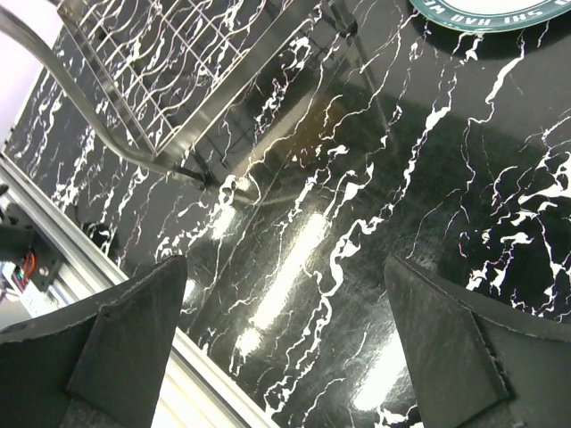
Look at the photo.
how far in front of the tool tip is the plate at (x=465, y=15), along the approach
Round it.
Around 0.28 m to go.
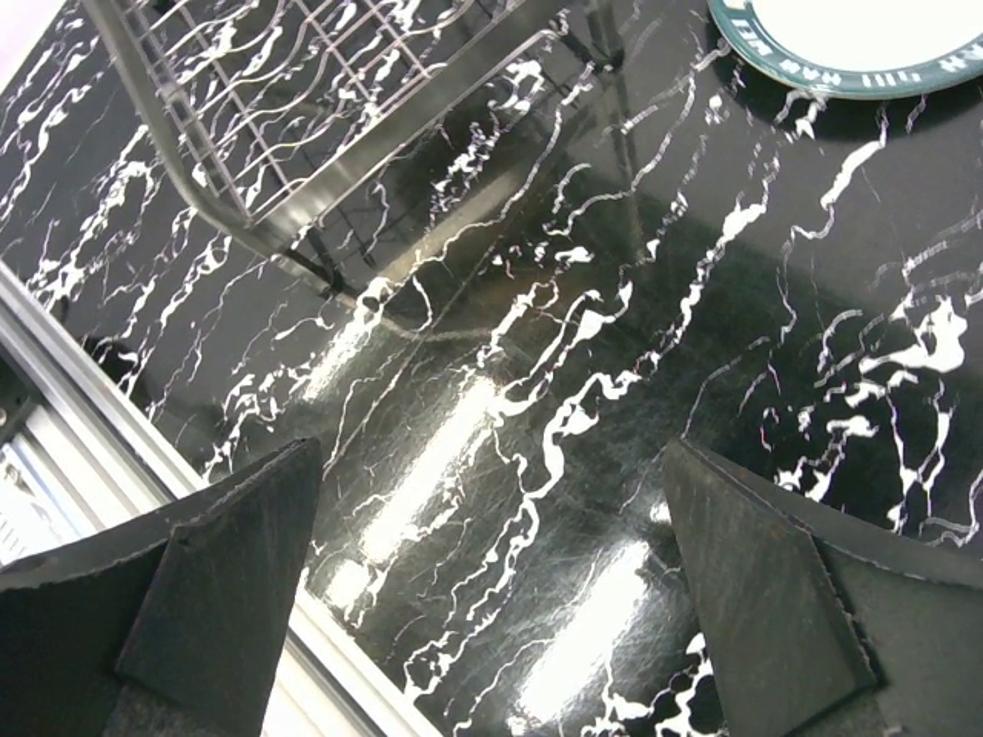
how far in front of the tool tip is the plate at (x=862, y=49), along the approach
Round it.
Around 0.30 m to go.
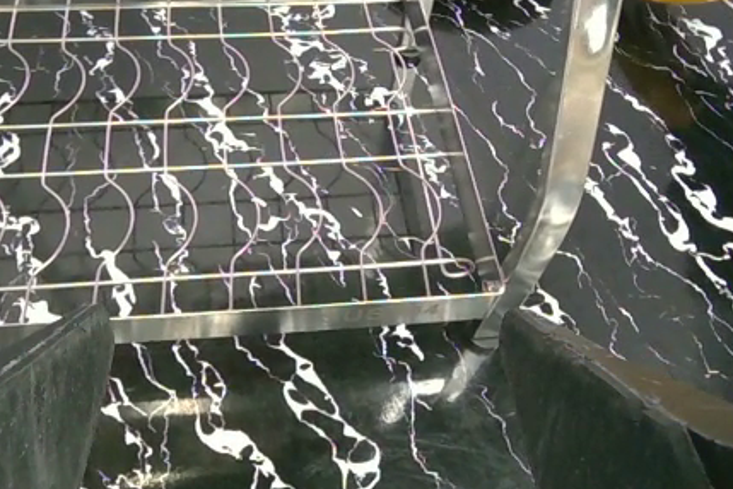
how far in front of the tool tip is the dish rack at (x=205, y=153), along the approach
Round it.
Around 0.29 m to go.
